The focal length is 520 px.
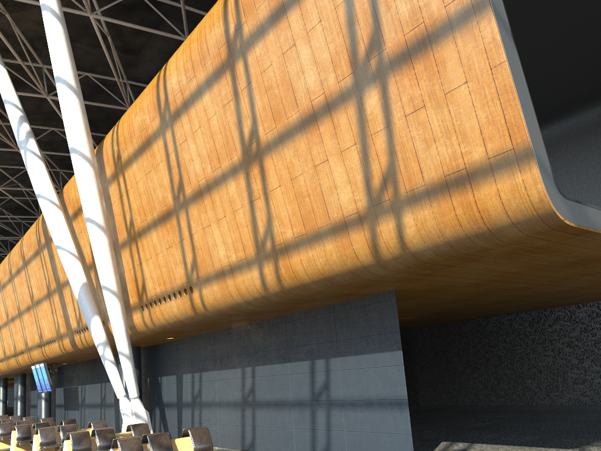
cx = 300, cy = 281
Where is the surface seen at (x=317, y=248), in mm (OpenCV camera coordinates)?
(263, -501, 7851)

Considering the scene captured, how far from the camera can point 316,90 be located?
723 cm

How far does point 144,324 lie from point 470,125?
33.0ft

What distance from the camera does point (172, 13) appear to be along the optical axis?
22.7 metres

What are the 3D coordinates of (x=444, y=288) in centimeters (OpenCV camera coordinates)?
(257, 11, 928)

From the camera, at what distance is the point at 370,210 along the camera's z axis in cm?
694

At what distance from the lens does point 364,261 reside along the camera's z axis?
7298 mm

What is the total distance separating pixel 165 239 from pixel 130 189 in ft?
5.94

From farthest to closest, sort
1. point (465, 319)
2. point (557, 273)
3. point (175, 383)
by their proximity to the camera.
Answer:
point (465, 319) > point (175, 383) > point (557, 273)

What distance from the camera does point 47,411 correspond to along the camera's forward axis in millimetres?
25980

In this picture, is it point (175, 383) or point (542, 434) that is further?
point (175, 383)

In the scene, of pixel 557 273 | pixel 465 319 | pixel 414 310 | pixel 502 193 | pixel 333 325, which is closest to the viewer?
pixel 502 193

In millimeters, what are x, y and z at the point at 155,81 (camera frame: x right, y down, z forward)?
(-2967, -4107, 10611)

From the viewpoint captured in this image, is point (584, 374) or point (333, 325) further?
point (584, 374)

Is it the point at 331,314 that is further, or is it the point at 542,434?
the point at 542,434

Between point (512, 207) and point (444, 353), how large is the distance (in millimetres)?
16024

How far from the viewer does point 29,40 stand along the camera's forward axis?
75.0 ft

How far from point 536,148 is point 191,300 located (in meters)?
7.71

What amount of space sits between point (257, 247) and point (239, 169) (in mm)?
1374

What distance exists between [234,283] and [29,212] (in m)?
43.4

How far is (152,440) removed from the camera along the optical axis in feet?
30.6

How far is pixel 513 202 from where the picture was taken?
5.49 m

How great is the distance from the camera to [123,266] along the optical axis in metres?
13.5
